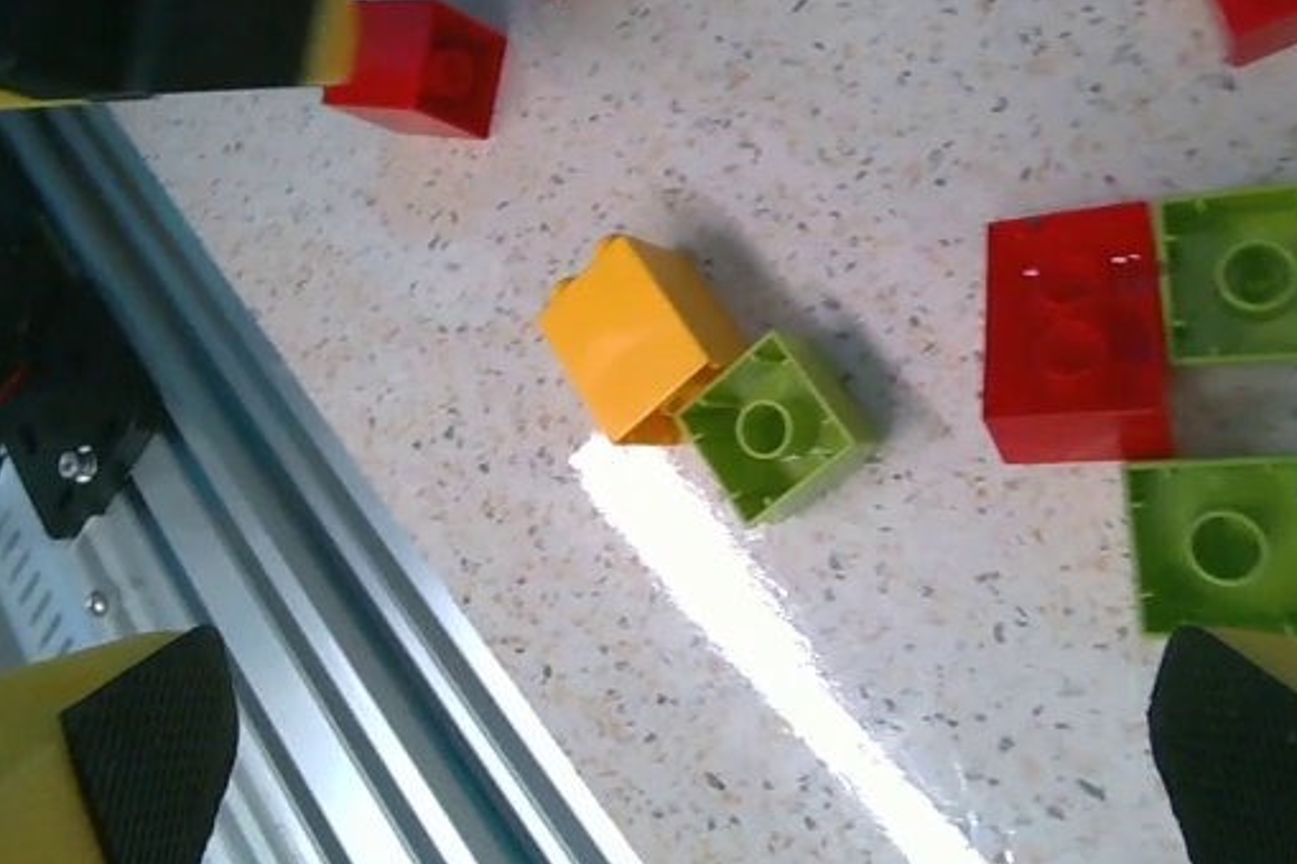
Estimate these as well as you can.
[request] I'm wondering whether the yellow lego at [640, 332] is less wide than 1.9 cm.
Options: No | Yes
[reply] No
[request] How wide must the gripper open to fit around the small green lego at [778, 426]?
Options: 0.8 cm | 3.3 cm | 1.6 cm | 6.9 cm
[reply] 3.3 cm
